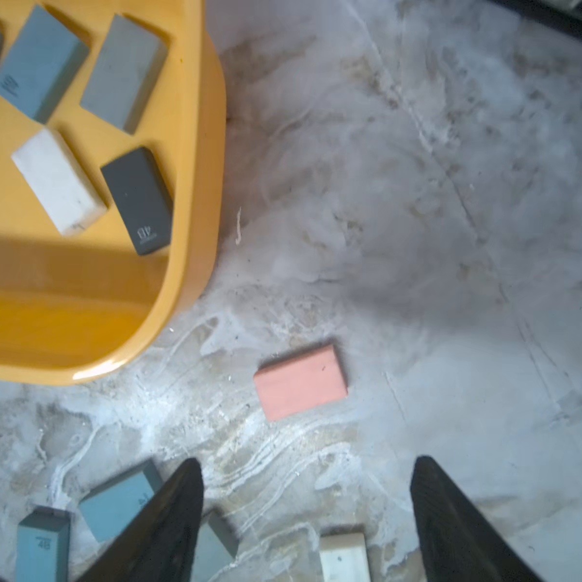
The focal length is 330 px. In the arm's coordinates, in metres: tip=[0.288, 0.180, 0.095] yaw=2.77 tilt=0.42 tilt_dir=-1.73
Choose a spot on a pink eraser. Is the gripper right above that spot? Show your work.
Pink eraser: pixel (299, 381)
Spot straight below the gripper: (323, 389)
Gap right in the image ≈ -0.013 m
Gap up in the image ≈ 0.003 m
Image right, in the arm's axes = (cos(yaw), sin(yaw)) = (cos(2.77), sin(2.77)) = (-0.932, 0.363)
Image up, in the arm's axes = (-sin(yaw), cos(yaw)) = (-0.363, -0.932)
Move = gap right * image right + gap up * image up = -0.013 * (-0.932, 0.363) + 0.003 * (-0.363, -0.932) = (0.011, -0.008) m
New position = tip + move = (0.288, 0.180) + (0.011, -0.008) = (0.299, 0.172) m
Length of the move = sqrt(0.011^2 + (-0.008)^2) = 0.014 m
Lined up (within 0.02 m)? 0.014 < 0.02, so yes
